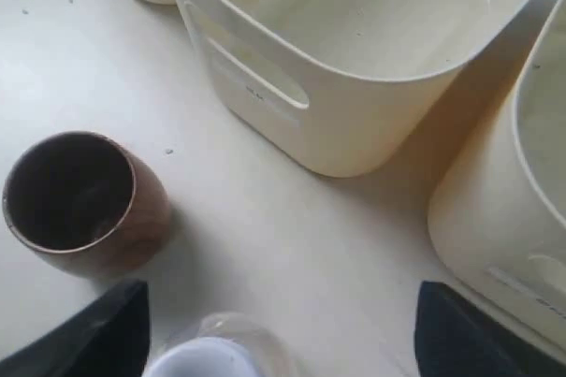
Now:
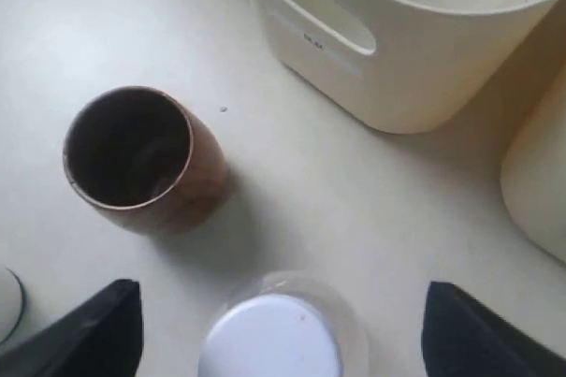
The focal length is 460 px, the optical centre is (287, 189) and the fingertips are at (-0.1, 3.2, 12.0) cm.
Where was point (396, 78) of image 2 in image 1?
[329, 129]
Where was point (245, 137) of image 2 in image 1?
[190, 178]
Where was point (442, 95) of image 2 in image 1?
[372, 145]
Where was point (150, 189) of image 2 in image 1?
[91, 232]
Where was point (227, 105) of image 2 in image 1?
[173, 147]
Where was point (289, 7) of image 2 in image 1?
[231, 62]
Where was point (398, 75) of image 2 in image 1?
[330, 127]
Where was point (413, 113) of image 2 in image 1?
[347, 160]
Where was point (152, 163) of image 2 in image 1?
[94, 205]
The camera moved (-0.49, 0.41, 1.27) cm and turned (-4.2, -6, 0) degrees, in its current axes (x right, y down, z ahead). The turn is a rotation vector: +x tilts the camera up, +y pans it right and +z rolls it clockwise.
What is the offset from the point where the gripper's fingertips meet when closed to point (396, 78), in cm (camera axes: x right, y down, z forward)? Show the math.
Match in image 1: (329, 129)
Lens distortion: small
With the camera's turn undone = (329, 129) rotated by (4.2, 6, 0) degrees = (379, 93)
Disparity in x = 379 - 396 = -17 px
Pixels from centre = 379 - 287 = 92 px
Depth = (focal length · move right - pixels from centre · move ahead) / disparity = (460 · (-0.49) - 92 · 1.27) / (-17) = (-225.4 - 116.84) / (-17) = -342.24 / (-17) = 20.1 cm
Right of the camera = (x - centre x) · depth / focal length = (396 - 287) · 20.1 / 460 = 4.8 cm
Down from the camera = (y - centre y) · depth / focal length = (78 - 189) · 20.1 / 460 = -4.9 cm
From the fingertips = (right, down, depth) - fingertips = (4.8, -4.9, 20.1) - (-0.1, 3.2, 12.0) = (4.9, -8.1, 8.1) cm
Between the fingers? no
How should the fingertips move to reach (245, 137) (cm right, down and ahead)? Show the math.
Match in image 1: (190, 178)
Lens distortion: small
With the camera's turn undone = (190, 178) rotated by (4.2, 6, 0) degrees = (239, 145)
Disparity in y = 145 - 137 = 8 px, too small to triangulate
Depth by eye ≈ 30.3 cm
Right of the camera = (x - centre x) · depth / focal length = (245 - 287) · 30.3 / 460 = -2.8 cm
Down from the camera = (y - centre y) · depth / focal length = (137 - 189) · 30.3 / 460 = -3.4 cm
From the fingertips = (right, down, depth) - fingertips = (-2.8, -3.4, 30.3) - (-0.1, 3.2, 12.0) = (-2.7, -6.6, 18.3) cm
Between the fingers? no
